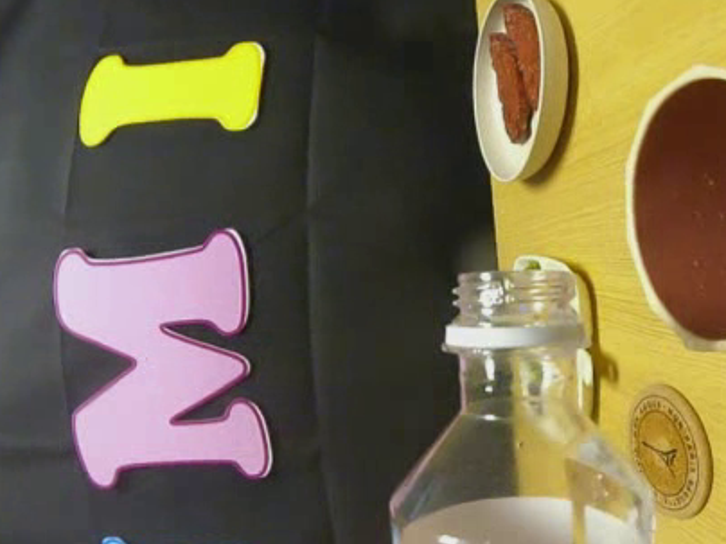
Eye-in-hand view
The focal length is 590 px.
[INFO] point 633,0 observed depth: 37.4 centimeters.
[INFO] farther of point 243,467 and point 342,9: Point 342,9.
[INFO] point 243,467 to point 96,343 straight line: 27.6 centimeters.
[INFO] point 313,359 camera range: 73.6 centimeters.
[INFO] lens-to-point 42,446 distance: 72.5 centimeters.
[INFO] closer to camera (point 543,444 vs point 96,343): Point 543,444.
